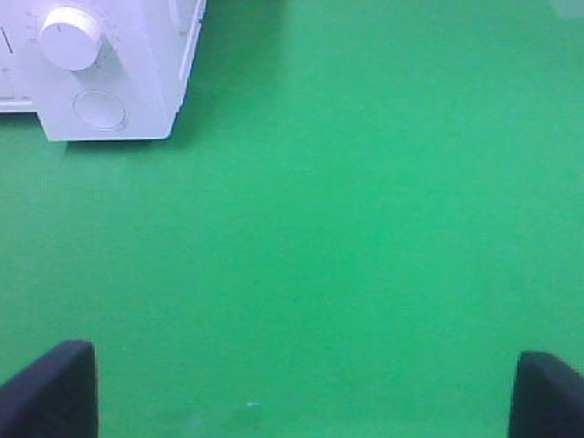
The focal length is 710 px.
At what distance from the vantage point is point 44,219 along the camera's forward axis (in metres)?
0.493

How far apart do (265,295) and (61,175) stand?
0.191m

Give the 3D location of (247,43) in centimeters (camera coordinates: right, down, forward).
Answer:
(-3.9, -15.5, 62.6)

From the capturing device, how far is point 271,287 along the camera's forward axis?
1.445 feet

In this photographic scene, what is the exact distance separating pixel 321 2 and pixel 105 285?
0.357 metres

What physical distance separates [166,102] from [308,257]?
0.508ft

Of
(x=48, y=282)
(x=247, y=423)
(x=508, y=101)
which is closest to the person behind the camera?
(x=247, y=423)

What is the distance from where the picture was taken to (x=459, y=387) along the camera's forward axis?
1.269 ft

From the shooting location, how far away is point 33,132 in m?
0.558

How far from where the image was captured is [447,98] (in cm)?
55.7

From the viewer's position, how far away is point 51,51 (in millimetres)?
450

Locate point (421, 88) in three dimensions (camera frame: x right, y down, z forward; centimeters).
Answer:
(10.5, -10.5, 56.7)

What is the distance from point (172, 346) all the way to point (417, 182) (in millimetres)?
204

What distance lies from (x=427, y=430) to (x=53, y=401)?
304 millimetres

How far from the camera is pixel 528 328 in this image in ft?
1.345

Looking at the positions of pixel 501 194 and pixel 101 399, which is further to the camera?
pixel 501 194

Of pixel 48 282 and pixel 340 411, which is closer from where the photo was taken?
pixel 340 411

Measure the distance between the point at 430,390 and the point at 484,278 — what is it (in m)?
0.087

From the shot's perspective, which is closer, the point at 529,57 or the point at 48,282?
the point at 48,282

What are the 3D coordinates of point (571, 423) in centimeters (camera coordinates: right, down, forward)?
(3.9, 2.8, 9.9)

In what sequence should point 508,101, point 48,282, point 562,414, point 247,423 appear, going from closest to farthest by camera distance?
point 562,414
point 247,423
point 48,282
point 508,101

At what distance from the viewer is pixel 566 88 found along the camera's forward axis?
0.558 m

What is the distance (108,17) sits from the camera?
44.9cm
